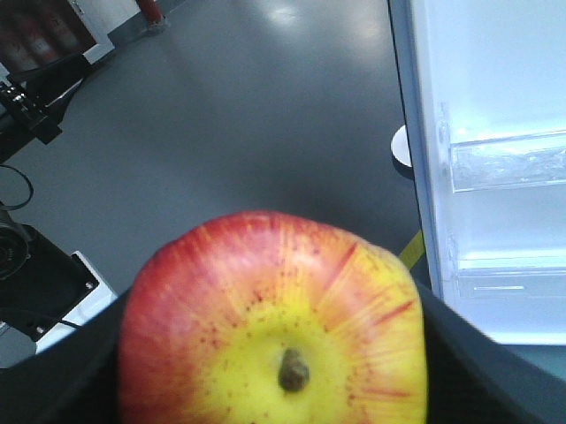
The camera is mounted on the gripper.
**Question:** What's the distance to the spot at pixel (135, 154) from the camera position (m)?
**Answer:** around 2.22m

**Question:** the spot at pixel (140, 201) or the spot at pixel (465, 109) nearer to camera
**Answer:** the spot at pixel (465, 109)

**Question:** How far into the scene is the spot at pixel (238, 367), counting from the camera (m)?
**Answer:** around 0.08m

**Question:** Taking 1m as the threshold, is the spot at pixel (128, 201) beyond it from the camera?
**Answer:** yes

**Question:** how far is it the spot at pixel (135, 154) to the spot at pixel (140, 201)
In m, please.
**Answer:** around 0.39m

